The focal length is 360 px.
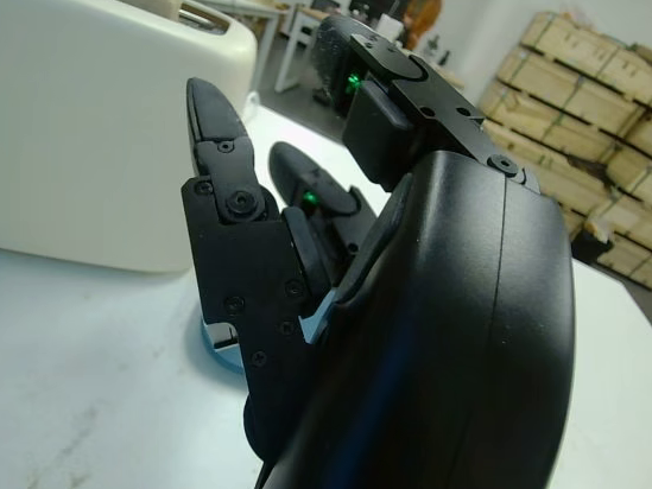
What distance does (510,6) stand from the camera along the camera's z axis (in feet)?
9.963

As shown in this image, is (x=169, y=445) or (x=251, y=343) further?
(x=169, y=445)

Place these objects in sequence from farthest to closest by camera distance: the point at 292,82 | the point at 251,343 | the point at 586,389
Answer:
the point at 292,82, the point at 586,389, the point at 251,343

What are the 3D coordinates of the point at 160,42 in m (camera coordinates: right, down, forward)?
(-0.077, -0.094, 0.160)

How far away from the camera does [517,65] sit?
289.9 centimetres

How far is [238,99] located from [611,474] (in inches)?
15.67

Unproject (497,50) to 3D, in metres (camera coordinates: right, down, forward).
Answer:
(1.556, -1.767, 3.214)

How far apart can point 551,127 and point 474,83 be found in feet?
2.725

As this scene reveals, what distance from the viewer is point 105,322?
215 mm

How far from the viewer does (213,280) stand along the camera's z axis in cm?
7.4

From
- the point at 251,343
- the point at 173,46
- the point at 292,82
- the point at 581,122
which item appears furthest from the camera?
the point at 292,82

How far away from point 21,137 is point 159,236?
3.50 inches

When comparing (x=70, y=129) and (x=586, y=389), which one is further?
(x=586, y=389)

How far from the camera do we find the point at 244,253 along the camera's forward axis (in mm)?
77

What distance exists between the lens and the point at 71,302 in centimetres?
21.6

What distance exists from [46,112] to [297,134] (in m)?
0.445

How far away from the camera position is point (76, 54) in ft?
0.515

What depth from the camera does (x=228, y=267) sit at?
7.6cm

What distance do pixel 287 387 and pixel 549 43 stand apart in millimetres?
3574

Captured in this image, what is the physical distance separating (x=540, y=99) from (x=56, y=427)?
3.597 meters

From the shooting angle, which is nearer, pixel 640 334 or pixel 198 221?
pixel 198 221

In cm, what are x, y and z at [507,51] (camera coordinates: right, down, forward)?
(162.3, -172.5, 315.7)

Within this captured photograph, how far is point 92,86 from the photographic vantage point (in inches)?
6.56
